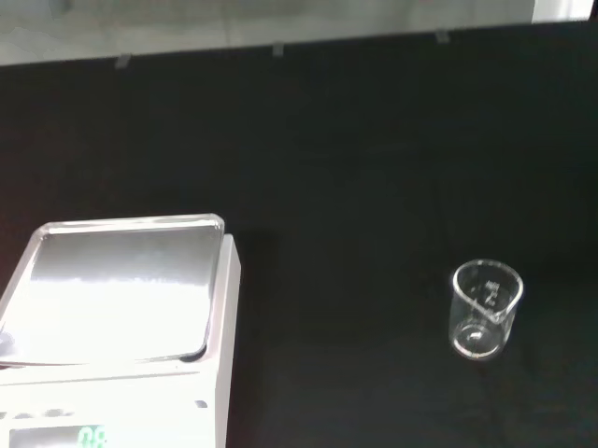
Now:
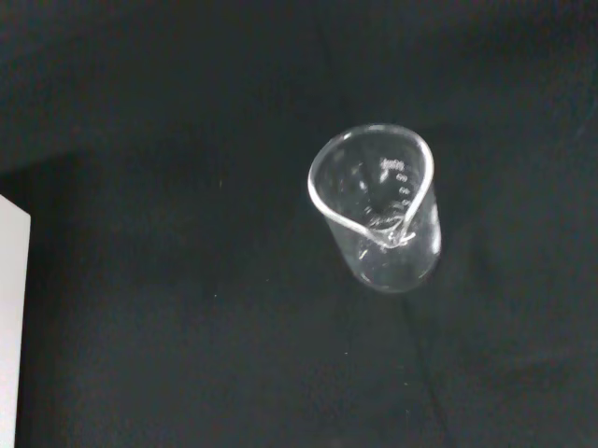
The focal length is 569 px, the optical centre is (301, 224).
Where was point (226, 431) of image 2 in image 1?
[365, 412]
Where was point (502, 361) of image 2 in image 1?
[536, 408]
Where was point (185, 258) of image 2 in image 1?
[341, 310]
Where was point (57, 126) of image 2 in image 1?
[255, 212]
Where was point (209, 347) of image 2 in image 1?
[355, 364]
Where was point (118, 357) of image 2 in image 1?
[294, 357]
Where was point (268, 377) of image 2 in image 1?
[393, 388]
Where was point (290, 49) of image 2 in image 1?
[416, 205]
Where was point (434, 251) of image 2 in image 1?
[505, 340]
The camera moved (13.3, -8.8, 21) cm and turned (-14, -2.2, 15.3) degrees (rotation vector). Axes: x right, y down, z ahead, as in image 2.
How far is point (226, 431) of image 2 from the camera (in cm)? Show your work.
In image 1: (365, 412)
Lens distortion: small
Corrected for the turn = (365, 412) rotated by (14, 2.2, -15.3) degrees = (411, 244)
Parallax in y = 244 − 431 = -187 px
Pixels from centre = 244 − 224 = 20 px
Depth = (focal length × move down − pixels from centre × move ahead) ÷ parallax = (569 × (-8.8) − 20 × 21) ÷ (-187) = (-5007.2 − 420) ÷ (-187) = -5427.2 ÷ (-187) = 29.0 cm
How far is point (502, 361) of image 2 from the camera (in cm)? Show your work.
In image 1: (536, 408)
Lens distortion: small
Corrected for the turn = (536, 408) rotated by (14, 2.2, -15.3) degrees = (575, 197)
Parallax in y = 197 − 361 = -164 px
Pixels from centre = 197 − 224 = -27 px
Depth = (focal length × move down − pixels from centre × move ahead) ÷ parallax = (569 × (-8.8) − (-27) × 21) ÷ (-164) = (-5007.2 − (-567)) ÷ (-164) = -4440.2 ÷ (-164) = 27.1 cm
